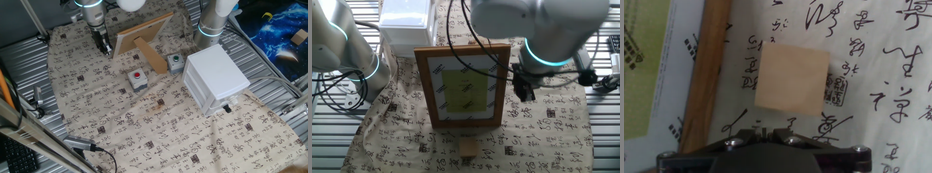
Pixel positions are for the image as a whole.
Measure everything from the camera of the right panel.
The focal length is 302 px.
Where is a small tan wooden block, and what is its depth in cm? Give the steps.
Position in the image: (792, 79)
Edge pixels: (758, 73), (825, 83)
Size in pixels = sqrt((825 - 758)**2 + (83 - 73)**2) = 68 px
Actual size ~ 6.3 cm
Depth = focal length * actual size / size in pixels = 302 * 6.3 / 68 = 28.0 cm
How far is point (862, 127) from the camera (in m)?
0.33
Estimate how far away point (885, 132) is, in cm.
32.5
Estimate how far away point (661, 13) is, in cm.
26.5
